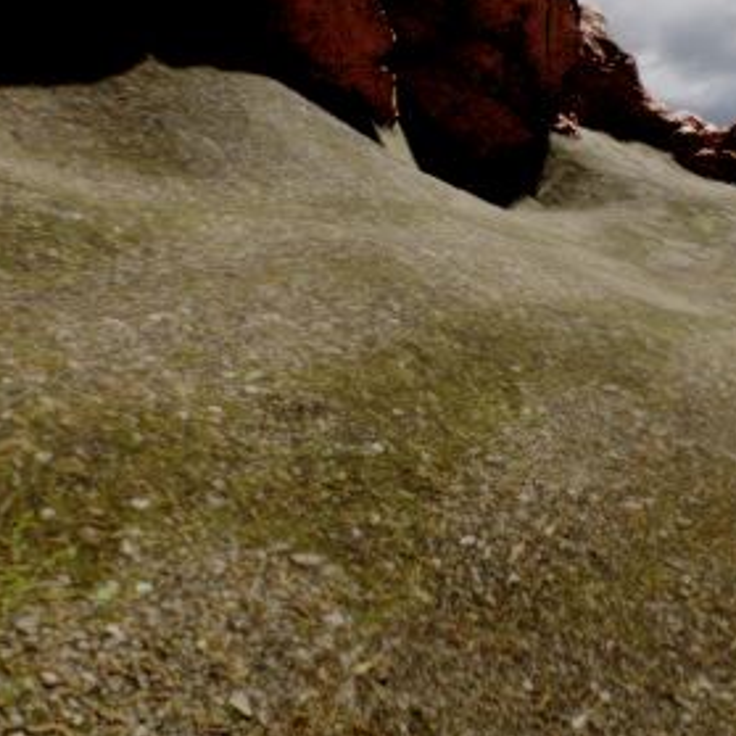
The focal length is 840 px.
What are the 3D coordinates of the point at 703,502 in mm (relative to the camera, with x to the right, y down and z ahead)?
(2135, 830, 5287)

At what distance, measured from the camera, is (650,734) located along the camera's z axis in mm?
4009

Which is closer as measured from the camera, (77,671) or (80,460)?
(77,671)

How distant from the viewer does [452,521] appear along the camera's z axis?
4.68 m

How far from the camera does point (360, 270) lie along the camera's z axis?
6797 mm

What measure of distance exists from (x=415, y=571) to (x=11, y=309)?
2.85m

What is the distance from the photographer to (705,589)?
4724 millimetres

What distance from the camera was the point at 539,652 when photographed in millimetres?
4194

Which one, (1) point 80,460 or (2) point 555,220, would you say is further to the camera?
(2) point 555,220

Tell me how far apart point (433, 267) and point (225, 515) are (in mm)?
3594

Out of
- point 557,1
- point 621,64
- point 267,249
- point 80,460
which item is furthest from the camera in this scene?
point 621,64

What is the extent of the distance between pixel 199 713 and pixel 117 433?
1495mm

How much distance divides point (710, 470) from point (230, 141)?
637cm

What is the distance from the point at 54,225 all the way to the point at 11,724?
4.29 metres

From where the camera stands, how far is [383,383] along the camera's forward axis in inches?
217

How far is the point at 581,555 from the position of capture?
473cm

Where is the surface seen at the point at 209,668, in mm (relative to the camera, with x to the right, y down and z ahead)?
(-569, 1106, 3527)

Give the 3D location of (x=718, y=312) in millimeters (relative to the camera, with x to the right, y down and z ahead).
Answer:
(4622, -740, 10595)

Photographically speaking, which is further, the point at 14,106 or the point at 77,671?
the point at 14,106

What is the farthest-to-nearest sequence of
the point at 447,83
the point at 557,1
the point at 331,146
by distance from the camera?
the point at 557,1 → the point at 447,83 → the point at 331,146

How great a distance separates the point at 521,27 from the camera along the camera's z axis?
64.3ft

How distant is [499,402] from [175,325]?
2168 millimetres

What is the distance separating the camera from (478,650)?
163 inches
